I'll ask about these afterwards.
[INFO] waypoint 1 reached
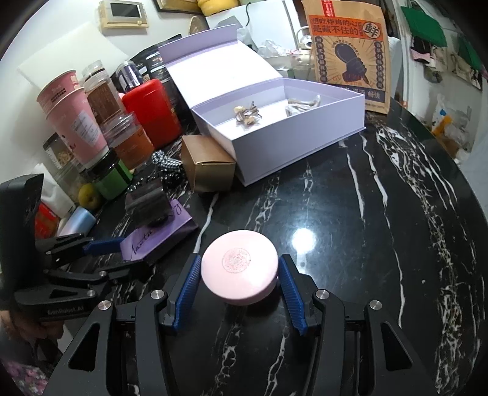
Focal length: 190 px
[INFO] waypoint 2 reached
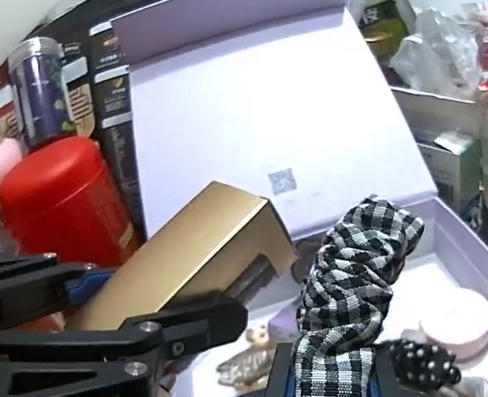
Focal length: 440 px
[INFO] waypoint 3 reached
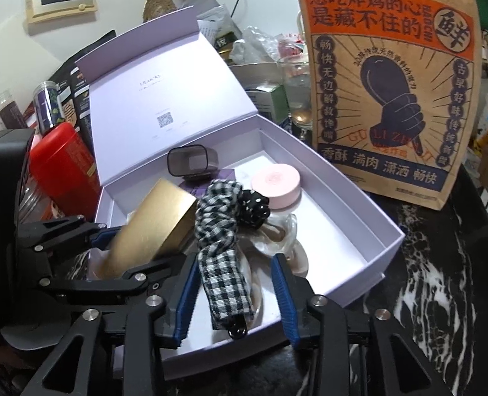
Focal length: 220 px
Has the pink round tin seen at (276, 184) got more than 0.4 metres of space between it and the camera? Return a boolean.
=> false
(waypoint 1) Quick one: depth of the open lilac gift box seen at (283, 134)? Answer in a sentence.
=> The open lilac gift box seen at (283, 134) appears at a camera distance of 0.189 metres.
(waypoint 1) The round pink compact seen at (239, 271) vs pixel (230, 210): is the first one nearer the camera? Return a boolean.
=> true
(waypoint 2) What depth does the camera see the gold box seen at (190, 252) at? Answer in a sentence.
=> Along the camera's viewing axis, the gold box seen at (190, 252) is 0.177 metres out.
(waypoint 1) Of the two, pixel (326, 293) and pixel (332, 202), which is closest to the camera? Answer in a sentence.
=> Pixel (326, 293) and pixel (332, 202) differ in depth, and the closer of them is pixel (326, 293).
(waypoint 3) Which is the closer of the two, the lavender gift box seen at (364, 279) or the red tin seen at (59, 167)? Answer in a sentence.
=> Between the lavender gift box seen at (364, 279) and the red tin seen at (59, 167), the one more in the foreground is the lavender gift box.
